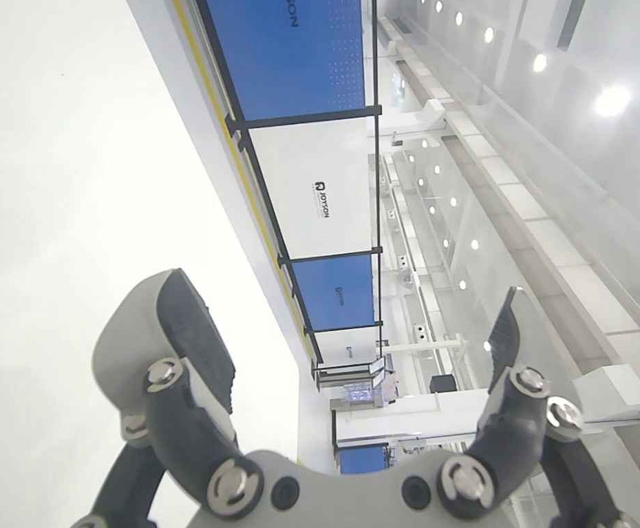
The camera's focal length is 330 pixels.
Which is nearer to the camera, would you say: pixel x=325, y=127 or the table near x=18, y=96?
The table near x=18, y=96.
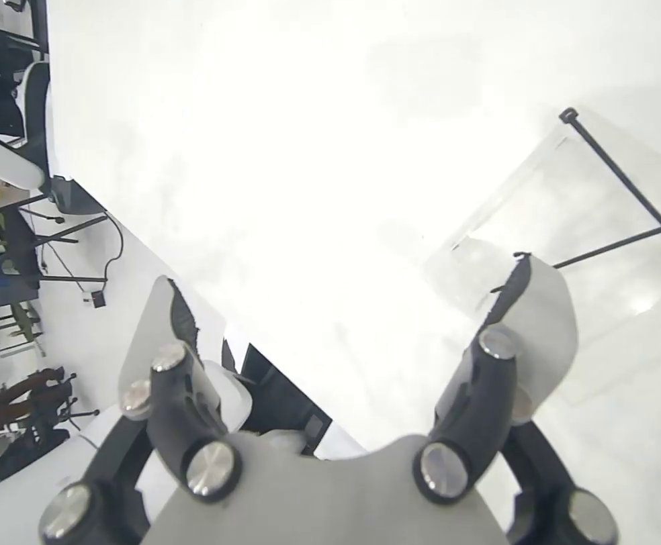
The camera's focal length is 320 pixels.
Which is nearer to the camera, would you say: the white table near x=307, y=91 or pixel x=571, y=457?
Pixel x=571, y=457.
